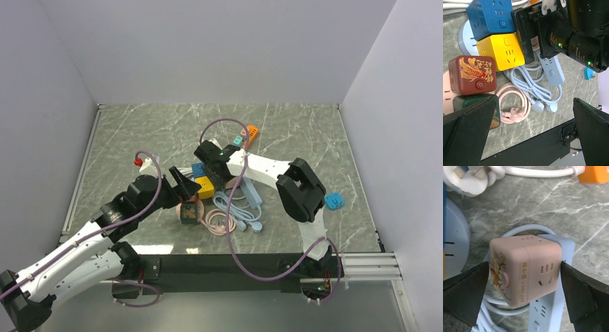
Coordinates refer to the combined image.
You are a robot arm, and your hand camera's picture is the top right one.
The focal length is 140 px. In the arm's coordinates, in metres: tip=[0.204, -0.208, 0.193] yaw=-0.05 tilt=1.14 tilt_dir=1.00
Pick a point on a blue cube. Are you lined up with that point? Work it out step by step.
Blue cube: pixel (493, 17)
Where the gripper would land if it went straight down: (485, 95)
Error right in the image: about -0.002 m
Error up in the image: about 0.125 m
Image right, in the arm's axes = (cos(yaw), sin(yaw)) = (cos(-0.05), sin(-0.05)) = (0.999, -0.050)
Image up, in the arm's axes = (-sin(yaw), cos(yaw)) = (0.050, 0.999)
Move = error right * image right + error up * image up = -0.002 * (0.999, -0.050) + 0.125 * (0.050, 0.999) = (0.004, 0.125) m
New position = tip + move = (0.204, -0.208) + (0.004, 0.125) = (0.208, -0.083) m
Distance to move = sqrt(0.004^2 + 0.125^2) = 0.125 m
Lined up (within 0.02 m)? 0.125 >= 0.02, so no
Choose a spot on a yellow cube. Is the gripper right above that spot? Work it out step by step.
Yellow cube: pixel (503, 50)
Where the gripper would land if it went straight down: (485, 95)
Error right in the image: about 0.019 m
Error up in the image: about 0.077 m
Image right, in the arm's axes = (cos(yaw), sin(yaw)) = (cos(-0.05), sin(-0.05)) = (0.999, -0.050)
Image up, in the arm's axes = (-sin(yaw), cos(yaw)) = (0.050, 0.999)
Move = error right * image right + error up * image up = 0.019 * (0.999, -0.050) + 0.077 * (0.050, 0.999) = (0.023, 0.076) m
New position = tip + move = (0.204, -0.208) + (0.023, 0.076) = (0.227, -0.132) m
Distance to move = sqrt(0.023^2 + 0.076^2) = 0.079 m
Lined up (within 0.02 m)? 0.079 >= 0.02, so no
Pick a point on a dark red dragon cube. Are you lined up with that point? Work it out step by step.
Dark red dragon cube: pixel (472, 74)
Where the gripper would land if it went straight down: (485, 95)
Error right in the image: about -0.030 m
Error up in the image: about 0.032 m
Image right, in the arm's axes = (cos(yaw), sin(yaw)) = (cos(-0.05), sin(-0.05)) = (0.999, -0.050)
Image up, in the arm's axes = (-sin(yaw), cos(yaw)) = (0.050, 0.999)
Move = error right * image right + error up * image up = -0.030 * (0.999, -0.050) + 0.032 * (0.050, 0.999) = (-0.028, 0.033) m
New position = tip + move = (0.204, -0.208) + (-0.028, 0.033) = (0.176, -0.175) m
Distance to move = sqrt((-0.028)^2 + 0.033^2) = 0.043 m
Lined up (within 0.02 m)? 0.043 >= 0.02, so no
